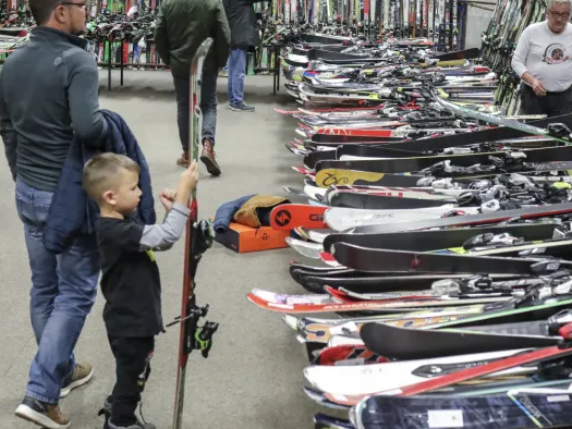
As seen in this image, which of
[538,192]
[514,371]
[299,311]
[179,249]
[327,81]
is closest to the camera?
[514,371]

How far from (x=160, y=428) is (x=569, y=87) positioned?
13.9 ft

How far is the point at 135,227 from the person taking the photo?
2.74 metres

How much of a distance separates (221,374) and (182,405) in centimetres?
62

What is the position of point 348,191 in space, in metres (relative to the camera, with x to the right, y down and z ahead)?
(0.27, -0.10, 3.95)

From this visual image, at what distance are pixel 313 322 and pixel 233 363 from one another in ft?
3.79

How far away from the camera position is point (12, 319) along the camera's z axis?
4.35 metres

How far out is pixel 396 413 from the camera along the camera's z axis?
2092mm

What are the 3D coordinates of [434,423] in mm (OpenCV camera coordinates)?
(338, 475, 2066)

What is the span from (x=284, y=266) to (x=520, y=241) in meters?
2.21

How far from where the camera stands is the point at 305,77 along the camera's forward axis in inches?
319

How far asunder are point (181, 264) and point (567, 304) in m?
3.06

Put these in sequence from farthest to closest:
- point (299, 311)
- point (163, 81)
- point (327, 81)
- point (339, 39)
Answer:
point (163, 81), point (339, 39), point (327, 81), point (299, 311)

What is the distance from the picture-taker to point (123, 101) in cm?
1149

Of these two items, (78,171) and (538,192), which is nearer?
(78,171)

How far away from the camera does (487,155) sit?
450 centimetres

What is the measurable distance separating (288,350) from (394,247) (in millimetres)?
1032

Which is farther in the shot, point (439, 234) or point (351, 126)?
point (351, 126)

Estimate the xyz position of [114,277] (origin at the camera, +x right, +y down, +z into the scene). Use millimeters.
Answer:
(-527, 193, 2867)

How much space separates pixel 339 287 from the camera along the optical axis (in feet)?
9.72

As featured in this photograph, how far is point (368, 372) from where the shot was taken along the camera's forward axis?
2.40m

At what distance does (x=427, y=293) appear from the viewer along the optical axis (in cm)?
288

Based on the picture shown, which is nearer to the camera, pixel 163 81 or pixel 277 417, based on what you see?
pixel 277 417
